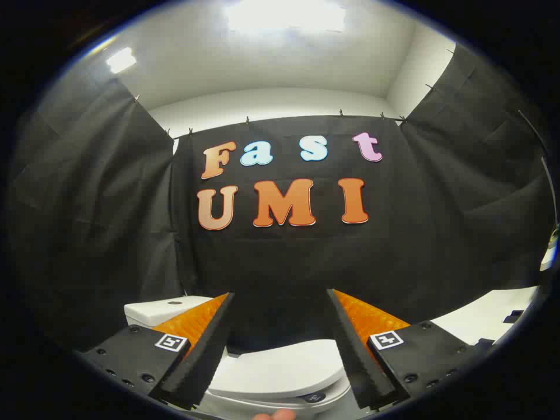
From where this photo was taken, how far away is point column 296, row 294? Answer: 99.1 centimeters
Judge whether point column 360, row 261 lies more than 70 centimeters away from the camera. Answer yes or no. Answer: yes
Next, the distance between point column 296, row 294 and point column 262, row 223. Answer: 52.6 centimeters
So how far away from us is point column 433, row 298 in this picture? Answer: 80.0 centimeters
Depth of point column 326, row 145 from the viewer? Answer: 132.5 centimeters
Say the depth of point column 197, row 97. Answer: 255.5 centimeters
